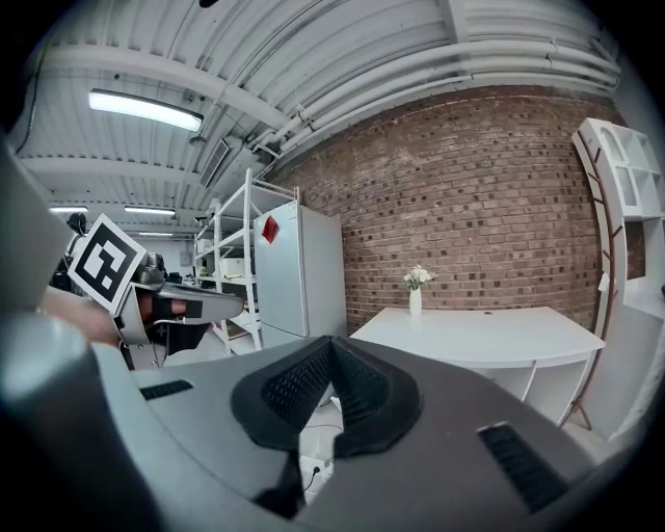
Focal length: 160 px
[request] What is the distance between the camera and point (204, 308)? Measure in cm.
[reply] approx. 13.8 cm
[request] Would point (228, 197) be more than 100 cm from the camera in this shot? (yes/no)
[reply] yes
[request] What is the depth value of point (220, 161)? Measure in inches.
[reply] approx. 63.7 in
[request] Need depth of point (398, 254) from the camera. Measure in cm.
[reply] approx. 114.0 cm
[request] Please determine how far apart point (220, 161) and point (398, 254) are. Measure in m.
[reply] approx. 2.437 m
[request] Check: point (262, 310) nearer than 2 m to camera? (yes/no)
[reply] yes
